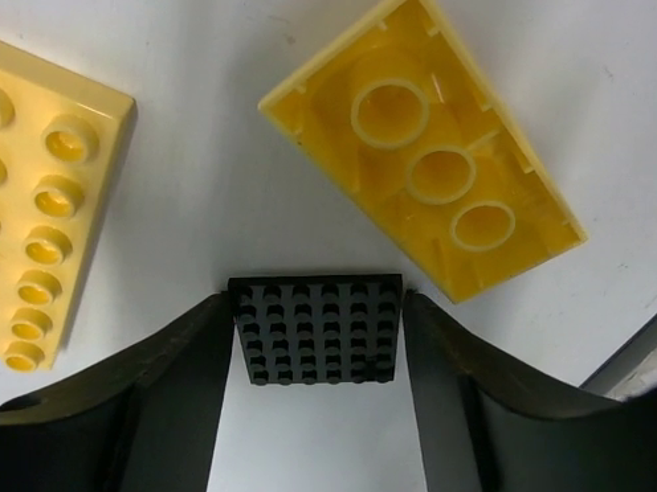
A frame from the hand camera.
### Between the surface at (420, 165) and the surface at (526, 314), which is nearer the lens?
the surface at (420, 165)

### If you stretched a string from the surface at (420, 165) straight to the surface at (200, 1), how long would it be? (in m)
approx. 0.050m

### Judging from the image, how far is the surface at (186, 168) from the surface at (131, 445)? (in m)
approx. 0.063m

